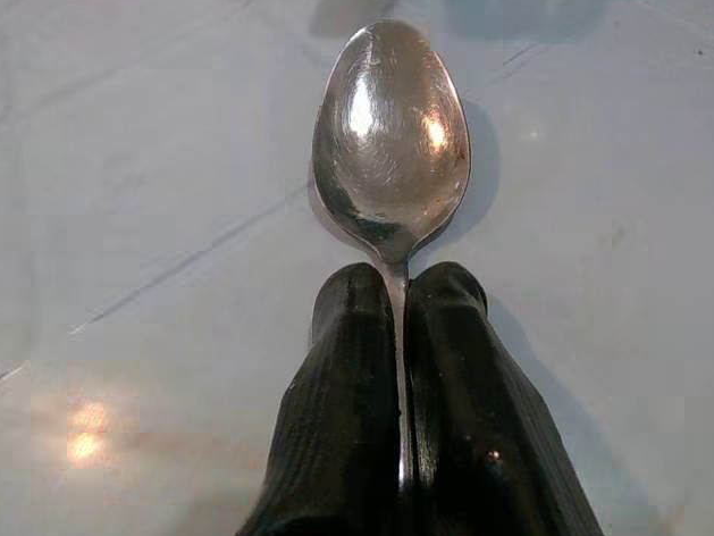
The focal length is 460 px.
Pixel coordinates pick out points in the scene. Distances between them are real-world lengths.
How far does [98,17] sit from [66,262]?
0.437 ft

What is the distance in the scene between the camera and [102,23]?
0.19 meters

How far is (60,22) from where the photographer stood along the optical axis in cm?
19.5

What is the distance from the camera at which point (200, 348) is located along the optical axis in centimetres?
10.5

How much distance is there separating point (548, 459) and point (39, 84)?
207 mm

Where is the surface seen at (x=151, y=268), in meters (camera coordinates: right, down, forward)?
(-0.052, 0.000, 0.116)

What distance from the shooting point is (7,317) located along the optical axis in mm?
111

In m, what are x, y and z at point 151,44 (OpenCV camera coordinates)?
(-0.080, -0.087, 0.177)

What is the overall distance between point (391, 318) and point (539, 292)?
45mm

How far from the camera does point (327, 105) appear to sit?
12.0cm

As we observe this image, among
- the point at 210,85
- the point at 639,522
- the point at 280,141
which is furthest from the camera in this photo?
the point at 210,85

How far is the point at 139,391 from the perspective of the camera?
0.10 metres

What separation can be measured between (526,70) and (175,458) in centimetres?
14.2

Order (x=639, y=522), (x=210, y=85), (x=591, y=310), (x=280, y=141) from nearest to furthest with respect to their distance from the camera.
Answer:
(x=639, y=522)
(x=591, y=310)
(x=280, y=141)
(x=210, y=85)

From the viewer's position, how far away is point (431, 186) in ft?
0.37

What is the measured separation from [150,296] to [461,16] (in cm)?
13.7

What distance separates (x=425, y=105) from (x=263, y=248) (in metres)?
0.05

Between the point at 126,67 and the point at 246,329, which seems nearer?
the point at 246,329

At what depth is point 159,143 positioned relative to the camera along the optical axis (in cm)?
14.1

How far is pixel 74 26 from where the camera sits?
0.19 meters

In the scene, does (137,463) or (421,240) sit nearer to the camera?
(137,463)

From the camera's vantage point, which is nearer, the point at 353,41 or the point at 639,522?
the point at 639,522

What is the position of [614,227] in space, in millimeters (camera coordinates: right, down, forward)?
(64, -10, 113)
